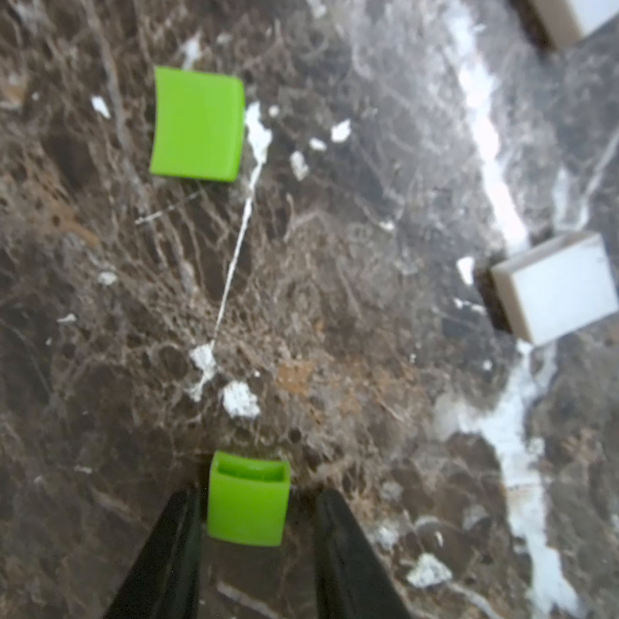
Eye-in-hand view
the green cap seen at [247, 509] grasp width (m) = 0.018
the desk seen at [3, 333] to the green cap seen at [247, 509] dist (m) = 0.070
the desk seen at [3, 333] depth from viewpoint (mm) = 95
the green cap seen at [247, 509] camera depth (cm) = 9.0
